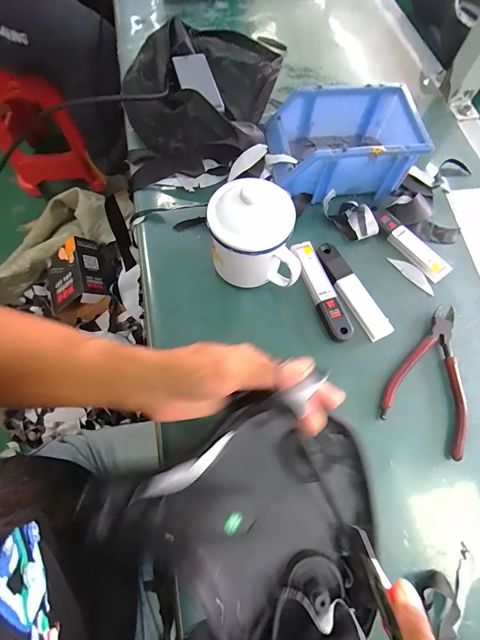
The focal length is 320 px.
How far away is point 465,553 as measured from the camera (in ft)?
0.930

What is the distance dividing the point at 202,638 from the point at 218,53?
0.763 meters

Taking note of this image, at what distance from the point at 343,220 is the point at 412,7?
638 mm

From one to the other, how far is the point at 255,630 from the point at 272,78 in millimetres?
574

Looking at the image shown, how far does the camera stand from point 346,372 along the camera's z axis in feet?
1.130

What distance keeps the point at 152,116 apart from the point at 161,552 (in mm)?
500

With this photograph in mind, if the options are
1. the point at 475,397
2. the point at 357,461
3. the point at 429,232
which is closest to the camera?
the point at 357,461

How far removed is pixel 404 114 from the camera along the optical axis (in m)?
0.422

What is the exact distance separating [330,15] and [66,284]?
93.7 centimetres

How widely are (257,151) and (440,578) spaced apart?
1.569 ft

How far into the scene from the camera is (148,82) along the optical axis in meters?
0.489

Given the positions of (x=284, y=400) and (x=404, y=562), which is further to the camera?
(x=404, y=562)

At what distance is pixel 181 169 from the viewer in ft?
1.396

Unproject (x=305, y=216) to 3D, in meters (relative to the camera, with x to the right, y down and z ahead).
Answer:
(0.087, -0.136, 0.426)

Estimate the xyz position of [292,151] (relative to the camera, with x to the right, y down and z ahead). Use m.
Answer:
(0.079, -0.250, 0.480)

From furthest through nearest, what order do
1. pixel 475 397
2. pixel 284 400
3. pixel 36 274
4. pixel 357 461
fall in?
pixel 36 274 → pixel 475 397 → pixel 357 461 → pixel 284 400

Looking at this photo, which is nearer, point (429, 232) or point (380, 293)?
point (380, 293)

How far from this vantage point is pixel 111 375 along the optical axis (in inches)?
9.11

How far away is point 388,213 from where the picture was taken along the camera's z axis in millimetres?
419

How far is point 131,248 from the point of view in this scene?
46.8 cm

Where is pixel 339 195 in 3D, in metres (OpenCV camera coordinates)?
(0.136, -0.170, 0.440)

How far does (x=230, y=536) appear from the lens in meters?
0.245

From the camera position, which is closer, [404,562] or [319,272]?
[404,562]
